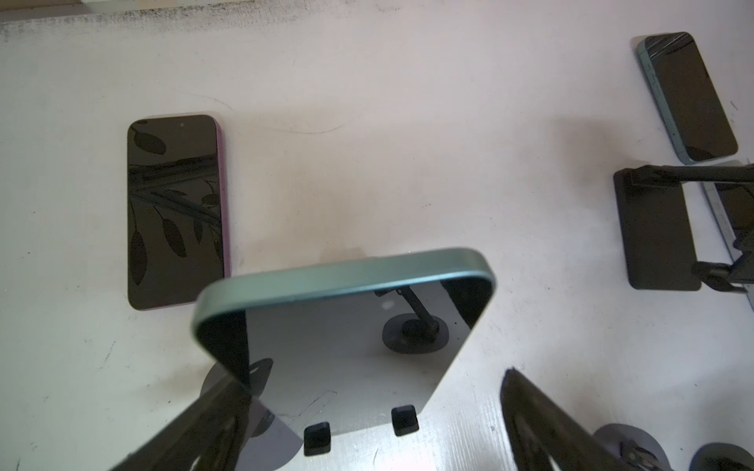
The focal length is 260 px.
In relation to the black stand at (663, 265), is the dark phone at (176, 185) right or left in the image? Format: JSON

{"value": "left"}

In the direction the gripper is pointing, would moving 80 millimeters take the fingertips beyond the dark phone? Format: JSON

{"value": false}

On screen, must the black stand at (663, 265) move down or up to reach the dark phone? Format: JSON

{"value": "up"}

Suppose the gripper extends 70 millimeters forward. Do the fingertips end up beyond the point level with the black stand at (663, 265)? Format: JSON

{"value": false}

